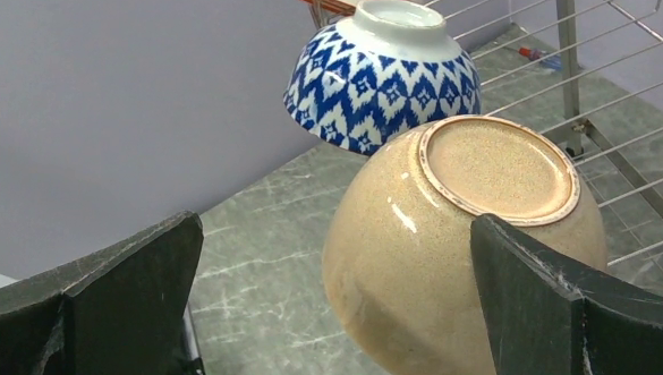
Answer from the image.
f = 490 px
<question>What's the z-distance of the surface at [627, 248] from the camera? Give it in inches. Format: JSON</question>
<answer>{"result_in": 21.7}</answer>
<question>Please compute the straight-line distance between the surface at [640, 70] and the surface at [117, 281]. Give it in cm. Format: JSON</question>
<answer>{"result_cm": 75.3}</answer>
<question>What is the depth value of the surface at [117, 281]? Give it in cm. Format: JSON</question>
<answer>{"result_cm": 10.1}</answer>
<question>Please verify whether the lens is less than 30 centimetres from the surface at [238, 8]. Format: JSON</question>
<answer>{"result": false}</answer>
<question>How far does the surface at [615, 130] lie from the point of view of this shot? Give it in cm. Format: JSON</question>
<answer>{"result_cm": 65.2}</answer>
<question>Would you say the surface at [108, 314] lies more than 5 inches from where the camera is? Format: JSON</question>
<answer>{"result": false}</answer>
